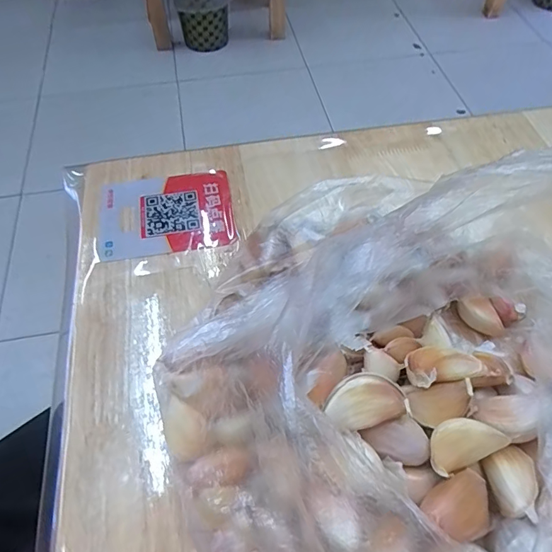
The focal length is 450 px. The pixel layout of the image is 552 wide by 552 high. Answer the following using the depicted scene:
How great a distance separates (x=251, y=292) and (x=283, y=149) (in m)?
0.157

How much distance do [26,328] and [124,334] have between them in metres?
1.050

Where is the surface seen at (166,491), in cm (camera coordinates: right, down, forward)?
(-5.2, 10.3, 21.4)

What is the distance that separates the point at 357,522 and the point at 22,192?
159.5cm

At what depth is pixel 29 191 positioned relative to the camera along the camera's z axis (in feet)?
4.819

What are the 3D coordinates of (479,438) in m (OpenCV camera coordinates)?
(0.087, 0.070, 0.192)

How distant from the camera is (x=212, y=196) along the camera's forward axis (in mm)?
327

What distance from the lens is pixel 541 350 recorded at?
0.231 m

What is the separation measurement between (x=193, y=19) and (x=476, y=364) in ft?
6.447

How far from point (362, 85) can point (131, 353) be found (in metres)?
1.824

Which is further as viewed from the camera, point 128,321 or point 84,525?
point 128,321

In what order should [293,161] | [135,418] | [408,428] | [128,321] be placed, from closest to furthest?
[408,428], [135,418], [128,321], [293,161]

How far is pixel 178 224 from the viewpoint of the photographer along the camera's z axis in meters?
0.312

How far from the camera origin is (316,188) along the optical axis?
254mm

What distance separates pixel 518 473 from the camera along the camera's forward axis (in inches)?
7.54

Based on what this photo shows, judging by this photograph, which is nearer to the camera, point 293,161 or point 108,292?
point 108,292

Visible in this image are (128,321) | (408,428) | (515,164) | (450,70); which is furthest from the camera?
(450,70)

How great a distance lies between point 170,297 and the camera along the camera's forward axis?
0.906 feet

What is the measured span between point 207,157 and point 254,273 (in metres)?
0.152

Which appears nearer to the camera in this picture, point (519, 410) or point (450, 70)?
point (519, 410)

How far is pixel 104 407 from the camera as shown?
0.773 feet

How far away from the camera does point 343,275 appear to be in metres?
0.238

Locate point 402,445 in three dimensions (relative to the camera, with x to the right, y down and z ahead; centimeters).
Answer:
(5.7, 7.5, 20.1)
